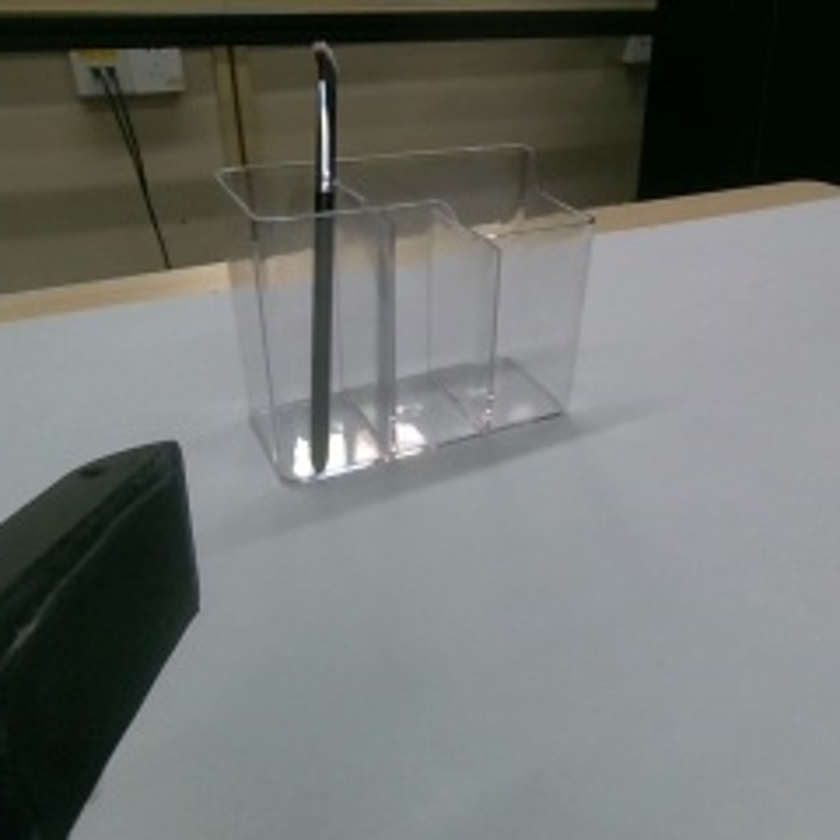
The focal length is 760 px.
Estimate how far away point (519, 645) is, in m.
0.224
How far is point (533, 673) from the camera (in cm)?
21.6
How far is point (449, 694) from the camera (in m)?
0.209
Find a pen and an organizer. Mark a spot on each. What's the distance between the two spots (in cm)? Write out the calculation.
Pen: at (323, 341), depth ≈ 25.5 cm
Organizer: at (460, 246), depth ≈ 25.9 cm
Difference across the image ≈ 5.6 cm
Depth difference = 25.9 − 25.5 = 0.4 cm
Total distance = √(difference across the image² + depth difference²) = √(5.6² + 0.4²) = 5.6 cm
